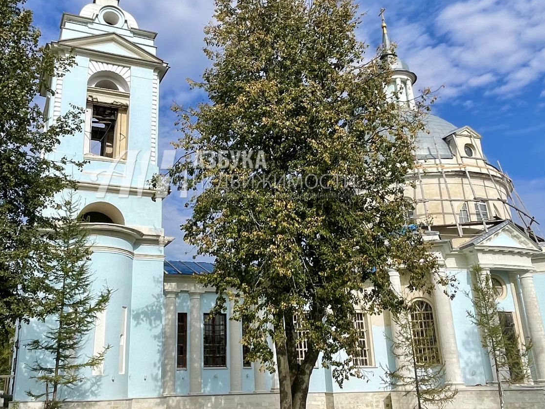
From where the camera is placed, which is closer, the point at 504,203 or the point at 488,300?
the point at 488,300

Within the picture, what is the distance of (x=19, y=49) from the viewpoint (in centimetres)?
1388

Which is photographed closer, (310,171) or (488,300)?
(310,171)

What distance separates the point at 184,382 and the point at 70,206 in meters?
8.80

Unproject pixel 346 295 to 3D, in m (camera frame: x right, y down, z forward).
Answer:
(1.97, 2.43, 14.56)

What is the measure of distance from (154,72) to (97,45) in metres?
2.69

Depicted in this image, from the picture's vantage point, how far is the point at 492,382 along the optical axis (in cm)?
2535

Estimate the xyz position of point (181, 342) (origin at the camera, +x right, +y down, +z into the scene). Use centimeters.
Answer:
(-386, 574, 2196)

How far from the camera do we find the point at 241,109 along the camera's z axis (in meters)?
15.0

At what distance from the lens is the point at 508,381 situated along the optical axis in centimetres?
2559

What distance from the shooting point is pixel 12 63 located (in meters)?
13.7

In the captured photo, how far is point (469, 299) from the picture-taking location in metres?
26.5

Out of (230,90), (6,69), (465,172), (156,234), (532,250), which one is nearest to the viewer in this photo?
(6,69)

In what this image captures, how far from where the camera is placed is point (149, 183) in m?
20.2

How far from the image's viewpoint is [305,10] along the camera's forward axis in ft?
56.5

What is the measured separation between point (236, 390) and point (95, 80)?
1449 centimetres

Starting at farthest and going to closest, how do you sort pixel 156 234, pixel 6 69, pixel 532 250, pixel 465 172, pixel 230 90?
pixel 465 172
pixel 532 250
pixel 156 234
pixel 230 90
pixel 6 69

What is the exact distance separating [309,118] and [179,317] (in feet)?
37.4

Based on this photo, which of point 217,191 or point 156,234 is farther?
point 156,234

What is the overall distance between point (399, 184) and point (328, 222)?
16.0 ft

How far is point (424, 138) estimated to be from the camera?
36.0m

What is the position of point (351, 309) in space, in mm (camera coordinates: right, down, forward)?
(2193, 2950, 15245)

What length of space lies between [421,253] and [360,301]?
8.92ft
